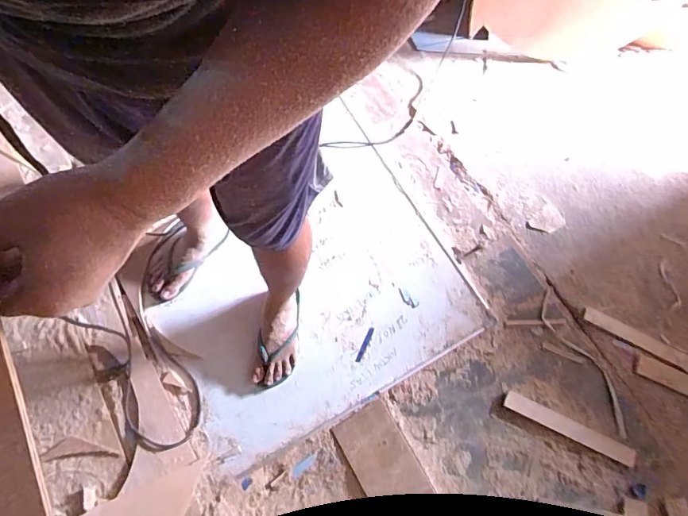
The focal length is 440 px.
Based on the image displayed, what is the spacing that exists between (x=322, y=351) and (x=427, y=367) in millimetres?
260

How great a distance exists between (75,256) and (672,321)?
130.5 cm

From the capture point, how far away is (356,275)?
1.167m

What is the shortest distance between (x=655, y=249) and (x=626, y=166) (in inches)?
11.36

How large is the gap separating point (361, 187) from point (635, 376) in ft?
2.749

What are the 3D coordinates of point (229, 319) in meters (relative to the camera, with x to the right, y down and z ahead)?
(-0.283, 0.153, 1.101)

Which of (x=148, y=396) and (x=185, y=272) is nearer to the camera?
(x=148, y=396)

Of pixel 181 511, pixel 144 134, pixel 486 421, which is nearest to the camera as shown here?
pixel 144 134

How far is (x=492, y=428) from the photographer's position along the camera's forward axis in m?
1.019

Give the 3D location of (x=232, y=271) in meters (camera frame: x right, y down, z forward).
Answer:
(-0.287, 0.034, 1.140)

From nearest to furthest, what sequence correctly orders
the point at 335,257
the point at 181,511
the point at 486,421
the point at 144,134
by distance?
the point at 144,134 < the point at 181,511 < the point at 486,421 < the point at 335,257

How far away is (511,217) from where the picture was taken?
1.276 metres

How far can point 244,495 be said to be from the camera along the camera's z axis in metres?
0.934

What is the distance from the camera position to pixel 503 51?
150.7cm

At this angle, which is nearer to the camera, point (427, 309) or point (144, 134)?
point (144, 134)

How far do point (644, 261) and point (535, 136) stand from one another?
51.6 cm

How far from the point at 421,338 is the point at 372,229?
321 mm

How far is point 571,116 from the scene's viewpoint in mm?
1525

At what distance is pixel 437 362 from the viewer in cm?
108.3

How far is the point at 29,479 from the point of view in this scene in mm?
253

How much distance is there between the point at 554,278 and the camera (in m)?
1.191

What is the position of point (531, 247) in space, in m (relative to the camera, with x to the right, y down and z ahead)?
(0.520, -0.030, 1.232)

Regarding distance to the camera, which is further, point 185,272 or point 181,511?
point 185,272
